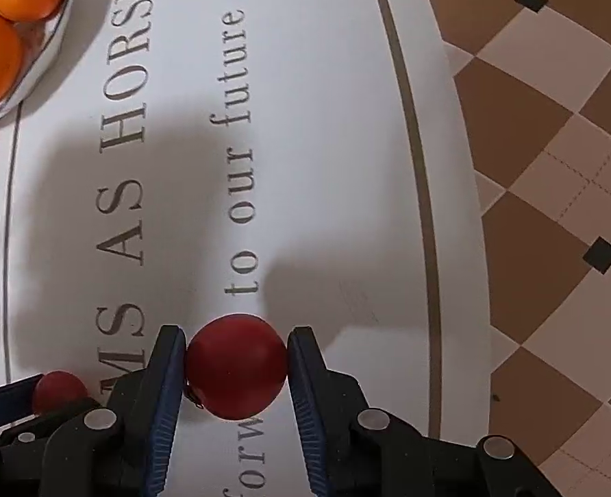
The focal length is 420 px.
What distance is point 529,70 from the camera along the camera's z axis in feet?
0.512

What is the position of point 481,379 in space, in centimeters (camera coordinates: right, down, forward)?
(6.9, 5.0, 14.9)

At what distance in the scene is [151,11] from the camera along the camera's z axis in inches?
7.91

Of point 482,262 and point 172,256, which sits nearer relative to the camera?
point 482,262

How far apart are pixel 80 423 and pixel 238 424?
0.105m

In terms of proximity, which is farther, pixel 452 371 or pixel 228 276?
pixel 228 276

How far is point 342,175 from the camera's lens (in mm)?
169

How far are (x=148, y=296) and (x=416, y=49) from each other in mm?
163

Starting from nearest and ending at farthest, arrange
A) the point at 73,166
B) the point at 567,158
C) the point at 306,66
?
1. the point at 567,158
2. the point at 306,66
3. the point at 73,166

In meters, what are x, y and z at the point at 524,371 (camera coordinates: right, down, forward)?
(0.087, 0.048, 0.145)

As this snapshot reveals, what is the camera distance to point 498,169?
15.6cm

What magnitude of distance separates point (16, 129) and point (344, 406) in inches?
9.87

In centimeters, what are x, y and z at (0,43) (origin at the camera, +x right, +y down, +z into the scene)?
(-17.3, -12.0, 17.7)

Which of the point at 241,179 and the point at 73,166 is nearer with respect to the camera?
the point at 241,179

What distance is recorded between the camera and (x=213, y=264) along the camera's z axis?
0.176 metres

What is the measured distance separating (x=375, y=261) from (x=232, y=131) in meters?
0.084

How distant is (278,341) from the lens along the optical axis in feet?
0.404

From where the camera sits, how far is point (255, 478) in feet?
0.528

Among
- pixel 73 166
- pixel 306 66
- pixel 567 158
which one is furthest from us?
pixel 73 166

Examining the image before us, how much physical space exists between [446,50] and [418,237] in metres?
0.084

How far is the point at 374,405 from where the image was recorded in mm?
156

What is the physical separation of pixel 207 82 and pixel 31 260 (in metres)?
0.136

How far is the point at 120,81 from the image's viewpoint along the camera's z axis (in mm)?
199
